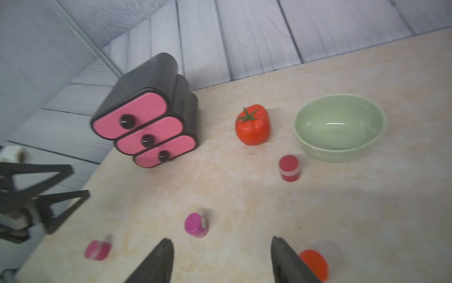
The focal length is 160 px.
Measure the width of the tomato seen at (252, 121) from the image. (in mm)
Best guess: 68 mm.
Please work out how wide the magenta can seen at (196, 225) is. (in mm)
Around 41 mm across.
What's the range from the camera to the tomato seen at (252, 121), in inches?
Somewhere near 12.2 in.
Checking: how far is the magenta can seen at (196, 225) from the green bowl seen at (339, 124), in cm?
About 29.2 cm, straight-line.
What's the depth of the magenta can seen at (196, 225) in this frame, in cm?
Its depth is about 26.1 cm.
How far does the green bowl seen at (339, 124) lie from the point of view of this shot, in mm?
The camera is 274 mm from the green bowl seen at (339, 124).
